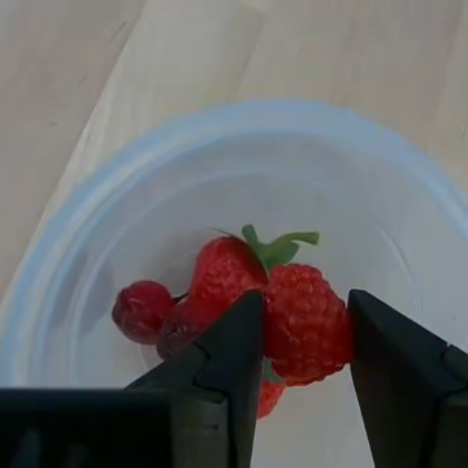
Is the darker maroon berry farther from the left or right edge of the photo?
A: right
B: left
A: right
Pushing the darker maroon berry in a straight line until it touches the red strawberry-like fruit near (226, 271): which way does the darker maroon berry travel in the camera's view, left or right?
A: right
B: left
A: right
